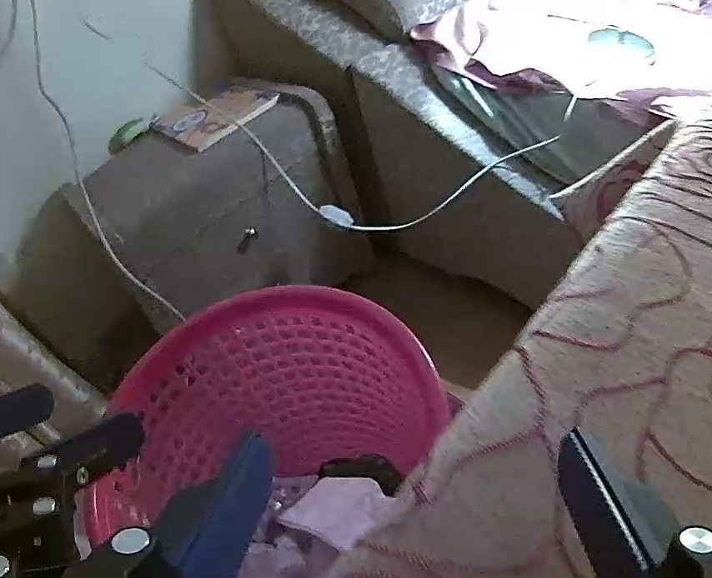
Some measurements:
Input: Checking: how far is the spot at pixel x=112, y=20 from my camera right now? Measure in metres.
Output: Measured from the camera, the spot at pixel x=112, y=20 is 0.85 m away.
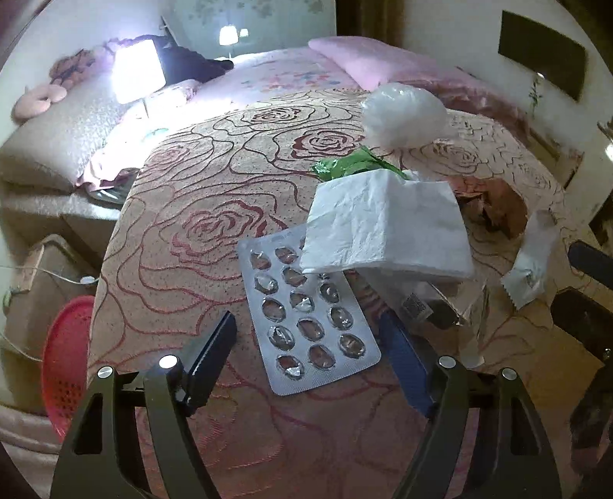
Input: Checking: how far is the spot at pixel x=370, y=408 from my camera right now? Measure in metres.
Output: Measured from the camera, the spot at pixel x=370, y=408 is 0.09 m away.
